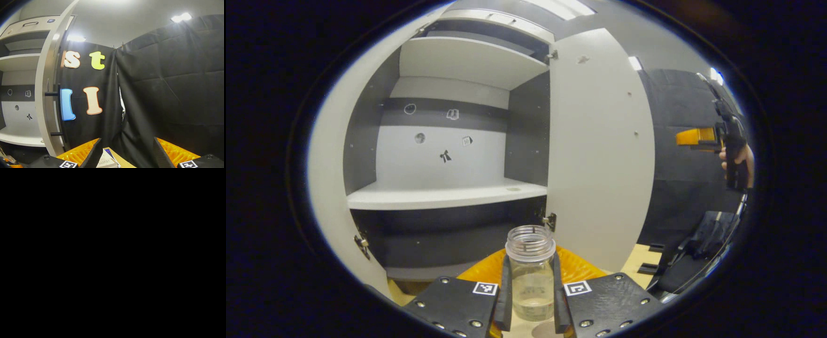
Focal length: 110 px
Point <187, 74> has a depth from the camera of 54 cm.
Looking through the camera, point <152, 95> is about 76 cm away.
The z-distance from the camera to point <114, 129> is 103 cm.
